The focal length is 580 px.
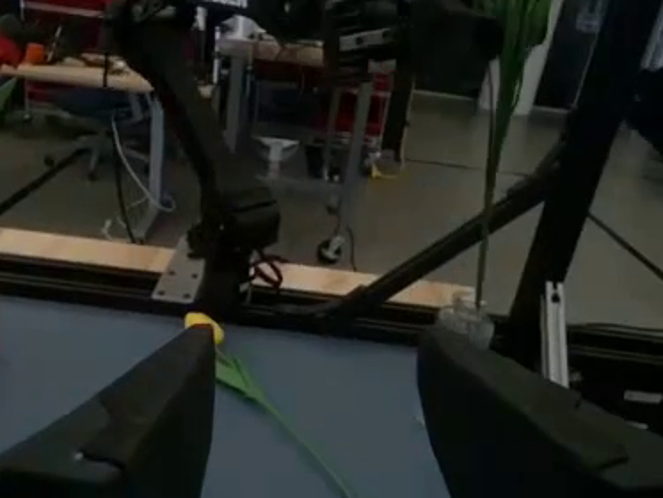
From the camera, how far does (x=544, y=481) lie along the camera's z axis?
7.0 centimetres

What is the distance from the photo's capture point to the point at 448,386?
0.314 feet

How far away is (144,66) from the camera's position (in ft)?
2.10

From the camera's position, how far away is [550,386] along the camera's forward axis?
83mm

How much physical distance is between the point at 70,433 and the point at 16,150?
4.28 meters

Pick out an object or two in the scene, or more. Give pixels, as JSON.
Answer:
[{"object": "stems", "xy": [487, 198]}]

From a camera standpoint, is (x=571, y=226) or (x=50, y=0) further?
(x=50, y=0)

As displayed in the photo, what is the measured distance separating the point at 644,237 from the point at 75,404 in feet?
12.69

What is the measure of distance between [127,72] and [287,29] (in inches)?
97.19

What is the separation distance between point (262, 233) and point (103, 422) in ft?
1.92

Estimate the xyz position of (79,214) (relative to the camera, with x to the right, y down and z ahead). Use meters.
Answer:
(-1.345, -0.185, 2.942)

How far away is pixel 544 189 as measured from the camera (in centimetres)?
63.5

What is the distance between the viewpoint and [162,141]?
2.98m

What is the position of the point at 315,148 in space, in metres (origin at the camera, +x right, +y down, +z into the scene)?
(-0.106, -0.605, 3.496)

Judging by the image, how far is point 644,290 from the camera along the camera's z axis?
9.962 ft

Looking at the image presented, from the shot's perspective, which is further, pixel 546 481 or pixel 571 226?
pixel 571 226

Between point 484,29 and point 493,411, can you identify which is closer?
point 493,411

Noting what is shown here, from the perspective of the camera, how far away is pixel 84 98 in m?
3.39
